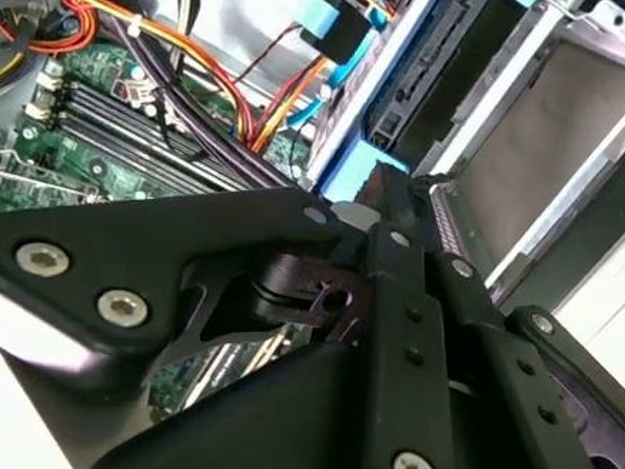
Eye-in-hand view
[request] Distance from camera to the surface at (175,376) minus distance to the surface at (196,123): what is it in centimeters?
[reply] about 14.8 centimeters
[request] What is the depth value of the surface at (170,3) in centimeters?
[reply] about 33.2 centimeters
[request] What's the depth of the surface at (271,309) in this frame in centimeters?
[reply] about 11.0 centimeters
[request] How far does the surface at (335,43) lie from the point of view of this shot in centimeters?
[reply] about 14.2 centimeters
[request] how far apart the surface at (436,348) and the surface at (271,309)
(in centimeters)
[reply] about 3.6 centimeters
[request] If I'm looking through this camera, how far away is the surface at (348,186) in centimeters?
[reply] about 21.0 centimeters
[request] Estimate the camera's range to the surface at (436,348). (in centimeters)
[reply] about 8.7 centimeters
